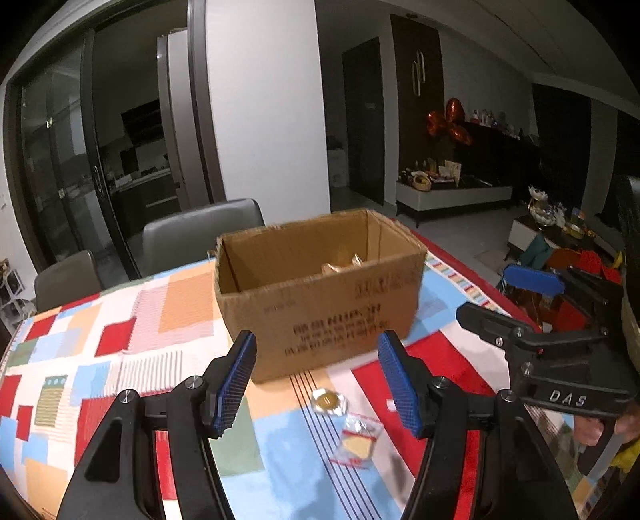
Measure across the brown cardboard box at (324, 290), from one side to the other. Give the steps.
Actual size ≈ 20.2 cm
Edges: (310, 219), (339, 361)
Size in pixels = sqrt((339 - 310)^2 + (361 - 219)^2) = 145 px
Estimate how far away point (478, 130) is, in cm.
213.0
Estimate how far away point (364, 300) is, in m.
0.261
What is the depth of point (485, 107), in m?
2.095
